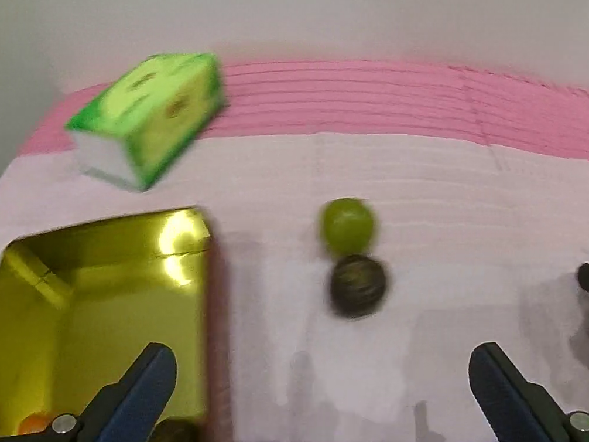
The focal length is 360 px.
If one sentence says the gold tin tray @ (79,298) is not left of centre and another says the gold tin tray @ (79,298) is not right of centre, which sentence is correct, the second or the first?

the second

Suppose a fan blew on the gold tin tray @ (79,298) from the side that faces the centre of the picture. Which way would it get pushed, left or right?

left

